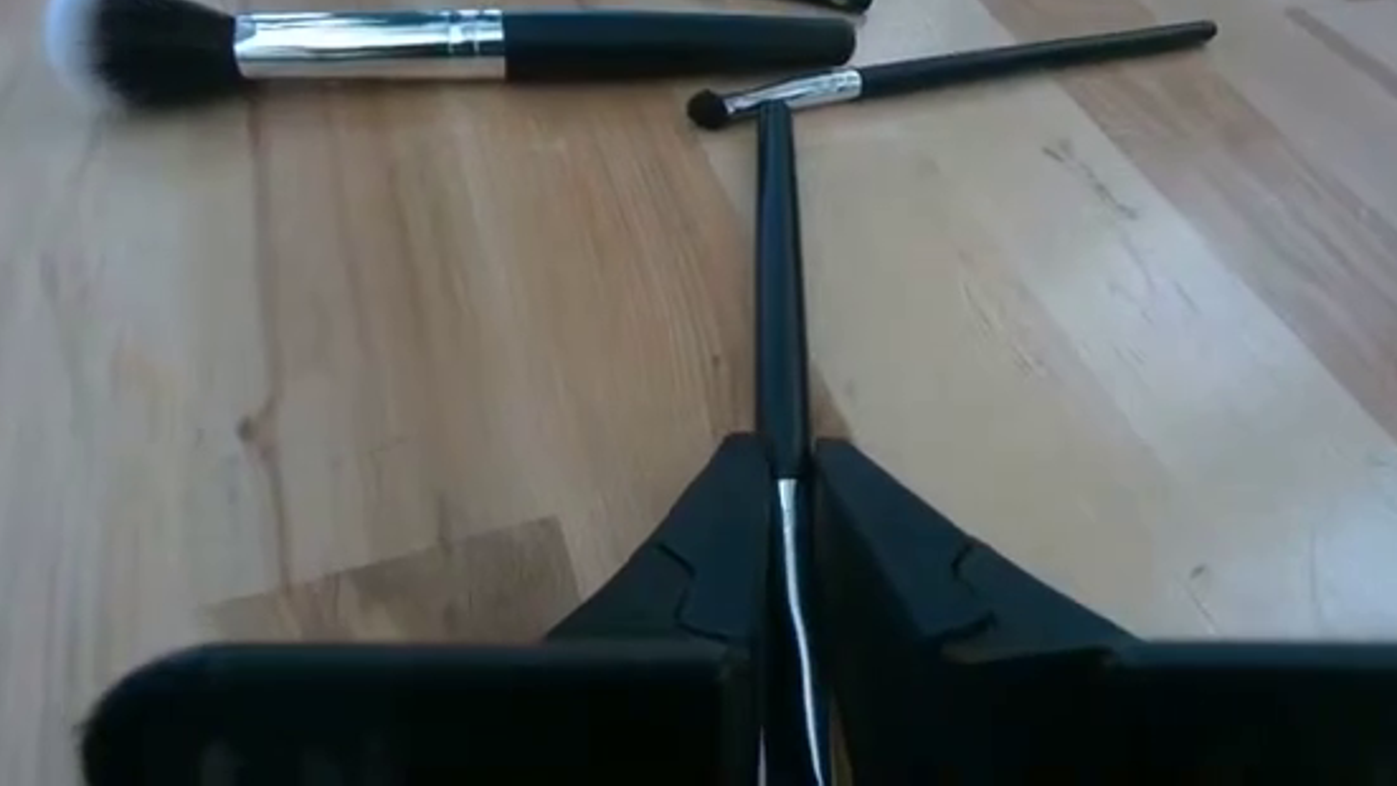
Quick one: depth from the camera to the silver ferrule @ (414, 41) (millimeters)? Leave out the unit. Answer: 132
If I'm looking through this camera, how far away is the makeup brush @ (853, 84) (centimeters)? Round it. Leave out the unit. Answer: 15
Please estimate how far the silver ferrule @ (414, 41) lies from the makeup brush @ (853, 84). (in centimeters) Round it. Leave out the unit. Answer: 8
